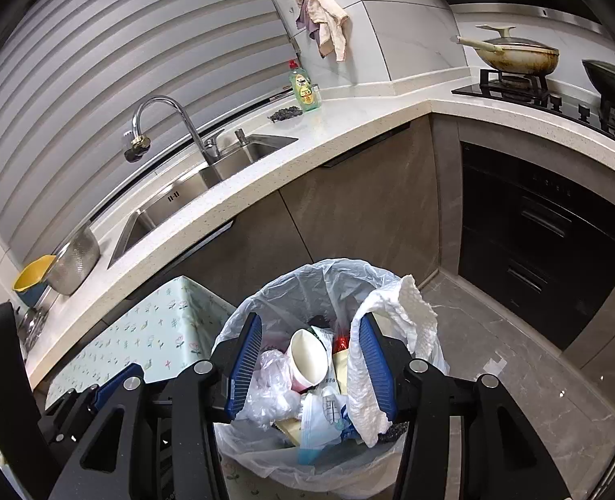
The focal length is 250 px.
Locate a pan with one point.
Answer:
[514, 58]

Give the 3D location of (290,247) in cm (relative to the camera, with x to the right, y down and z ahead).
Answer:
(-3.8, -0.5, 58.1)

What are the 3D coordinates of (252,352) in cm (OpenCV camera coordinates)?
(-2.4, 4.4, 10.1)

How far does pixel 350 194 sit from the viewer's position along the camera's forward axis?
59.6cm

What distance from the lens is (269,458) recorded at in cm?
16.8

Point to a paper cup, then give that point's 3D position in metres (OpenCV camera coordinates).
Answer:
[308, 357], at (0.001, 0.142, 0.311)

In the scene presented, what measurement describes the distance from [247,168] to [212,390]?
1.739ft

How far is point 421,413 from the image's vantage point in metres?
0.053

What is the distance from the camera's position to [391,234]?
73.6cm

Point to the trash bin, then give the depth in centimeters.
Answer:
(341,276), 30.1 centimeters

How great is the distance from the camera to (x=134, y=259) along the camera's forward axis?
0.426 metres

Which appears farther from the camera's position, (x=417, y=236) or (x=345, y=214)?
(x=417, y=236)

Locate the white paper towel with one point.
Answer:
(421, 322)

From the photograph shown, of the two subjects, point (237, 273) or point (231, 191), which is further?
point (237, 273)

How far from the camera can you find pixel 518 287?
636mm

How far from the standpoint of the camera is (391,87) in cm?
64.0

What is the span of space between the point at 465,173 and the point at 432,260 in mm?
428

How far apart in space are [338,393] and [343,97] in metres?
0.984

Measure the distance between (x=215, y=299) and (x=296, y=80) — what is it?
31.91 inches

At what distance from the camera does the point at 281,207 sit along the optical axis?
52.4 centimetres

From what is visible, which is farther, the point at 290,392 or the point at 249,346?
the point at 290,392
